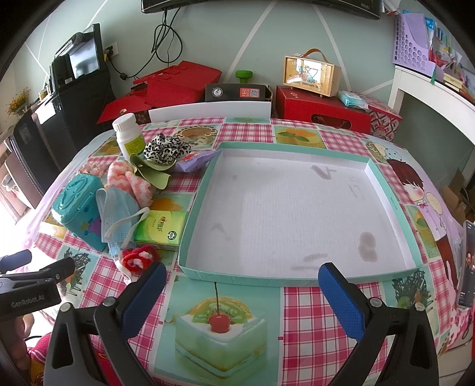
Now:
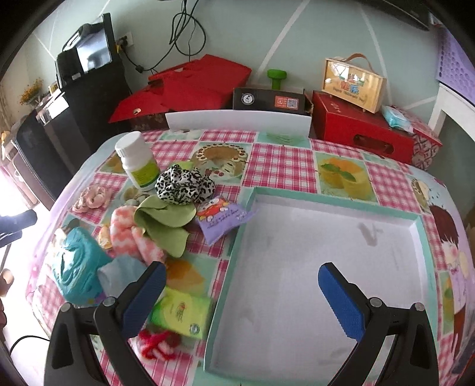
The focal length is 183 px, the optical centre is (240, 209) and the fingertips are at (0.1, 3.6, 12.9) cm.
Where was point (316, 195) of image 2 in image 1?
[271, 144]
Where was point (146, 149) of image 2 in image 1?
[137, 126]
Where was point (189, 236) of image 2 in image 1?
[170, 179]
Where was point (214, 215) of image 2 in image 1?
[189, 158]
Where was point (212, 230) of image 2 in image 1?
[188, 163]
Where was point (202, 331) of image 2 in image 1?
[178, 236]
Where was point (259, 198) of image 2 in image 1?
[226, 152]
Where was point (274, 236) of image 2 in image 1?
[238, 175]
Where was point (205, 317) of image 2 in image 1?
[181, 224]
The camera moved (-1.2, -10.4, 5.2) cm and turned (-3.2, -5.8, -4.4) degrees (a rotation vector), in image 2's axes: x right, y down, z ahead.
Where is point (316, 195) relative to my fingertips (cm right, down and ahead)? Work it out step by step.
In image 1: (271, 144)
Lens distortion: too large to triangulate
Depth ≈ 22.9 cm
Right of the camera ≈ 10.1 cm
Down from the camera ≈ -1.9 cm
Offset = (right, down, depth) - fingertips = (10.1, -1.9, 22.9) - (0.1, 3.6, 12.9) = (10.0, -5.5, 10.0) cm
Would the fingertips close on that exact spot? no
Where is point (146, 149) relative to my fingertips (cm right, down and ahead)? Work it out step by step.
In image 1: (137, 126)
Lens distortion: too large to triangulate
Depth ≈ 25.7 cm
Right of the camera ≈ -15.3 cm
Down from the camera ≈ -9.7 cm
Offset = (right, down, depth) - fingertips = (-15.3, -9.7, 25.7) - (0.1, 3.6, 12.9) = (-15.4, -13.3, 12.8) cm
Would the fingertips close on that exact spot? no
